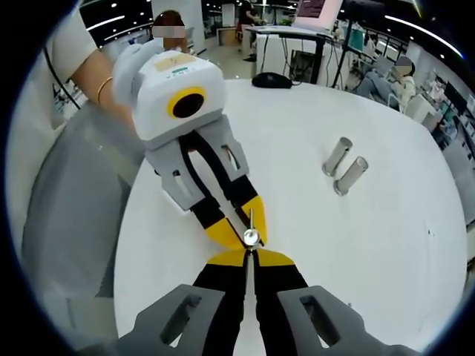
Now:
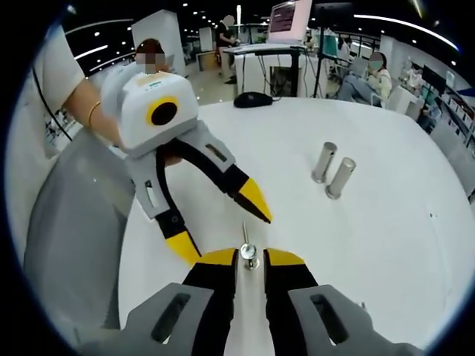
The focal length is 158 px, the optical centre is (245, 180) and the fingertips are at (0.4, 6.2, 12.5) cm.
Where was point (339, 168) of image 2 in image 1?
[351, 165]
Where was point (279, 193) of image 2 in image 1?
[287, 182]
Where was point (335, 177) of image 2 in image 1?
[345, 173]
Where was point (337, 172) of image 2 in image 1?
[348, 169]
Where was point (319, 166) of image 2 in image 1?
[331, 159]
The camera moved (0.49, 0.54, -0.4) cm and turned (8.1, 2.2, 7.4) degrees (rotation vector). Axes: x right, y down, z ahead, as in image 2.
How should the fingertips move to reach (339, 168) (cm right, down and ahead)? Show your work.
Match in image 1: (351, 165)
Lens distortion: too large to triangulate
Estimated depth ~ 17.7 cm
Right of the camera ~ 12.0 cm
Down from the camera ~ -1.6 cm
Offset = (right, down, depth) - fingertips = (12.0, -1.6, 17.7) - (0.4, 6.2, 12.5) = (11.6, -7.8, 5.2) cm
Between the fingers? no
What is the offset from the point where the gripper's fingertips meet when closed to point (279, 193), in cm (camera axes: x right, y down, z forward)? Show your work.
Match in image 1: (287, 182)
Lens distortion: small
Without the rotation = (287, 182) rotated by (-8.1, -2.2, -7.4) degrees = (282, 199)
Parallax in y = 199 - 193 = 6 px, too small to triangulate
Estimated depth ~ 21.9 cm
Right of the camera = (x - centre x) * depth / focal length = (279 - 245) * 21.9 / 158 = 4.7 cm
Down from the camera = (y - centre y) * depth / focal length = (193 - 180) * 21.9 / 158 = 1.8 cm
Offset = (right, down, depth) - fingertips = (4.7, 1.8, 21.9) - (0.4, 6.2, 12.5) = (4.3, -4.4, 9.4) cm
Between the fingers? no
